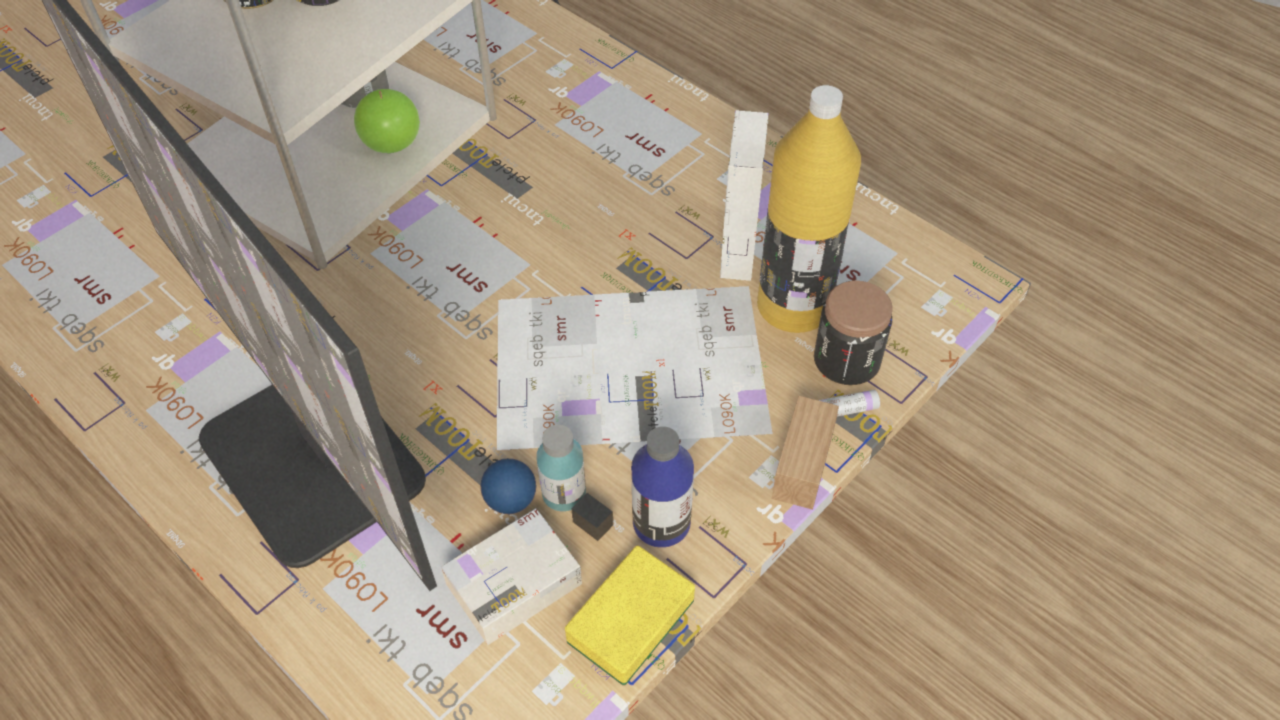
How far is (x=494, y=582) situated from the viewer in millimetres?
1098

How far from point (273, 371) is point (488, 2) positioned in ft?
2.78

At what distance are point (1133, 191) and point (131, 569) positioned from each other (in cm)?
231.6

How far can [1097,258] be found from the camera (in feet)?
8.48

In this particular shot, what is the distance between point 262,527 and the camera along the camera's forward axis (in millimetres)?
1169

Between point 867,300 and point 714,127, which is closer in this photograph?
point 867,300

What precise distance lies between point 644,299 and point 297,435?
1.381 feet

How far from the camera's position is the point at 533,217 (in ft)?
4.73

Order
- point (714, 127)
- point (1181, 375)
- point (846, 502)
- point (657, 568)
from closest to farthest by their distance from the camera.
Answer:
point (657, 568)
point (714, 127)
point (846, 502)
point (1181, 375)

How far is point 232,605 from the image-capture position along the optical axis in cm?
112.9

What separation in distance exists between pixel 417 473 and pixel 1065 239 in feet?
6.22

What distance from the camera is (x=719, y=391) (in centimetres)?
127.9

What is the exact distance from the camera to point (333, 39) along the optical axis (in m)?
1.33

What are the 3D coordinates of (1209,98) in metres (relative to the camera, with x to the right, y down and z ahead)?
(1.435, -0.659, 2.906)

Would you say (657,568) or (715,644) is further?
(715,644)

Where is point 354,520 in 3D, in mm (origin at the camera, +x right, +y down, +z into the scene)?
(-290, 163, 1173)

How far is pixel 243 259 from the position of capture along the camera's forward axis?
33.85 inches
